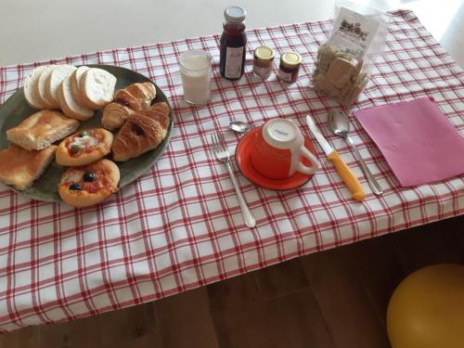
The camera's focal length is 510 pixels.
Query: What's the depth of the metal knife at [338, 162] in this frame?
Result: 85.8 cm
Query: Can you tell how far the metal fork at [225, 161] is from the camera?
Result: 86.2 cm
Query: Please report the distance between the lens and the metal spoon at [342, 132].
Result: 90.6 cm
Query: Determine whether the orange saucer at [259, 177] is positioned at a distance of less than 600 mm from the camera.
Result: No
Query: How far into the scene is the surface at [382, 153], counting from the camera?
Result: 87.6 cm
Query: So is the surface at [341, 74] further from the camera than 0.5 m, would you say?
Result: Yes
